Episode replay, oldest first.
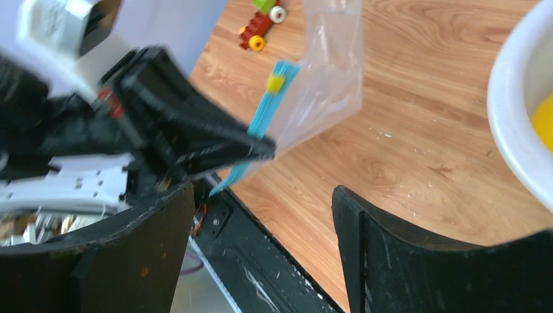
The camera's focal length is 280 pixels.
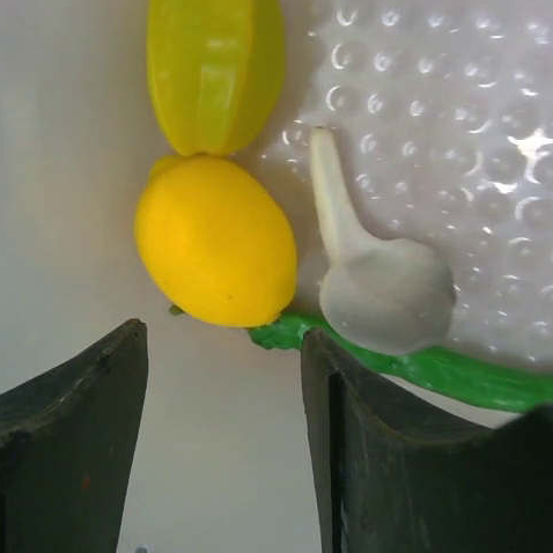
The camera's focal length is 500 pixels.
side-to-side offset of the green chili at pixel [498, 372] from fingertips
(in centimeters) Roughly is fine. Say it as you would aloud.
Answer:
Twelve centimetres to the right
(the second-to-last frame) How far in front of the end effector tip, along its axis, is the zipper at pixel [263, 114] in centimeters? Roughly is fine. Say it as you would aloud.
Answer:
Eight centimetres
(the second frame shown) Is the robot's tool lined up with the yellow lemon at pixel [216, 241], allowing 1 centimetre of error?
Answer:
No
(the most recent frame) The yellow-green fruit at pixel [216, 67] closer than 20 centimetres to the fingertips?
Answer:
Yes
